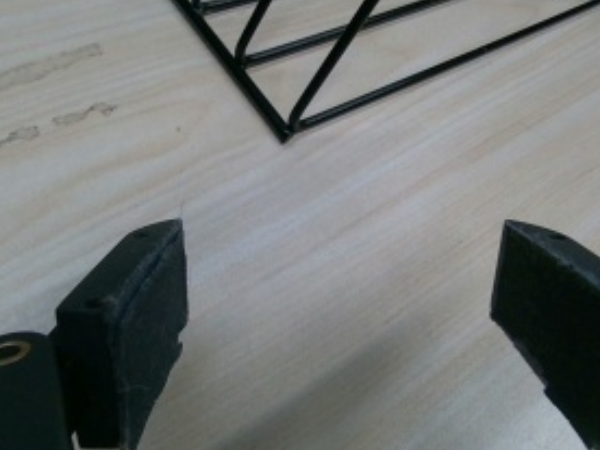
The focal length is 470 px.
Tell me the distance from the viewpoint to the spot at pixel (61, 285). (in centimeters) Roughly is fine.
12 centimeters

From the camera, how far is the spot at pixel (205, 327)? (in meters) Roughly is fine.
0.12 meters

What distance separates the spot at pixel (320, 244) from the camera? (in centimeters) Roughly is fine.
14 centimeters

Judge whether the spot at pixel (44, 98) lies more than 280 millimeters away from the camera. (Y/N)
N

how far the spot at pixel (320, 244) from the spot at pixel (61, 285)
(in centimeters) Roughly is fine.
7 centimeters

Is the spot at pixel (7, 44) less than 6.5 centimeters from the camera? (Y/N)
N

